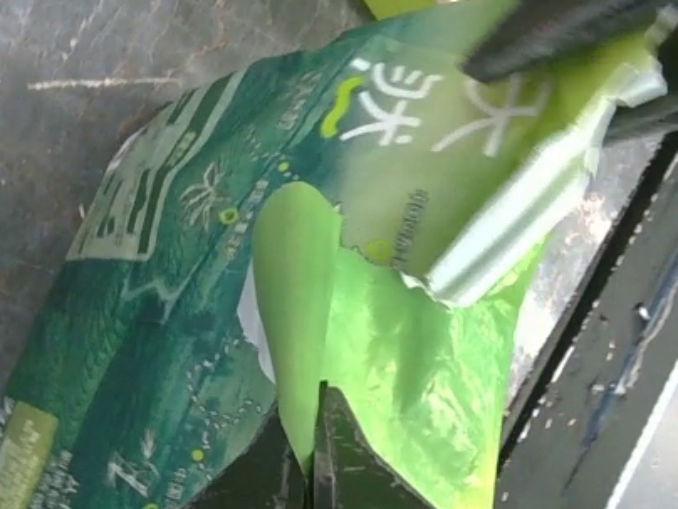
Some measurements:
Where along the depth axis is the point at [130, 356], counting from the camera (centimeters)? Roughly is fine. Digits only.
23
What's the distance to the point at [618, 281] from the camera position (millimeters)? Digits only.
541
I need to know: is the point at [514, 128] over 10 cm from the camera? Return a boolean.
true
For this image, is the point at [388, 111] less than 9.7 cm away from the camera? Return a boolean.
false
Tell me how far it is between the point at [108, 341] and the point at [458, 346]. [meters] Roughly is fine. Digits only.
0.12
